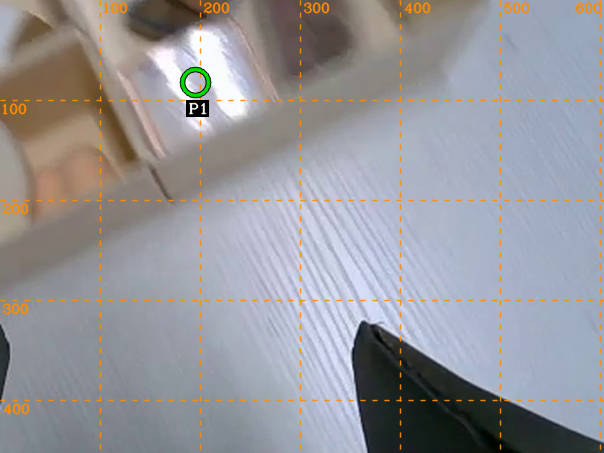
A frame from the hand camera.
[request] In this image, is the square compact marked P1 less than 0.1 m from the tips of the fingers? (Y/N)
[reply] N
